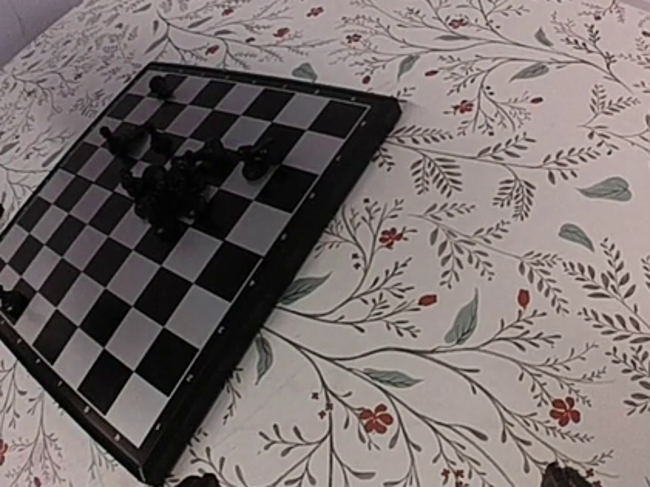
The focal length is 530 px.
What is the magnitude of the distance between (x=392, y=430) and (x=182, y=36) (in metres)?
0.470

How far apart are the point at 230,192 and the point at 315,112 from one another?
3.25 inches

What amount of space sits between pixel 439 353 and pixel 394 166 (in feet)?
0.429

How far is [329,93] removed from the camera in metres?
0.367

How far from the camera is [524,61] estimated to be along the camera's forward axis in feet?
1.157

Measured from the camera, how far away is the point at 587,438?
207 millimetres

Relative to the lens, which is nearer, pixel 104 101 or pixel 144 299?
pixel 144 299

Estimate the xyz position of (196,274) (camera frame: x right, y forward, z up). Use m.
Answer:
(-0.077, 0.310, -0.019)

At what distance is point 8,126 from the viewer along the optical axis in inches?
22.43

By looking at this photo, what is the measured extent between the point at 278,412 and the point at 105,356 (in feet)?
0.377

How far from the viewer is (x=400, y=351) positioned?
0.858ft

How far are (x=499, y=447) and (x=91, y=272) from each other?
27.8cm

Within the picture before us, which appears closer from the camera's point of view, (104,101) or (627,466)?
(627,466)

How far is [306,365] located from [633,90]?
28.0 cm

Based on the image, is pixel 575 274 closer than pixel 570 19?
Yes

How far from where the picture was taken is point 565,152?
29.7cm

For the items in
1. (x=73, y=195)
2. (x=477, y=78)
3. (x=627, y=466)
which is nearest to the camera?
(x=627, y=466)

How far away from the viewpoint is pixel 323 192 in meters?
0.317

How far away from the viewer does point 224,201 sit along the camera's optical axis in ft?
1.106

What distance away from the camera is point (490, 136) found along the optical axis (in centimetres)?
32.2

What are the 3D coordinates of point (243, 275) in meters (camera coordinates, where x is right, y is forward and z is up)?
(-0.047, 0.298, -0.018)

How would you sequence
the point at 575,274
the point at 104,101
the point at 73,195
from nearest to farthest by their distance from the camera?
the point at 575,274
the point at 73,195
the point at 104,101

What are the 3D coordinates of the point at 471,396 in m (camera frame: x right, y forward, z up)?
(0.069, 0.237, -0.073)
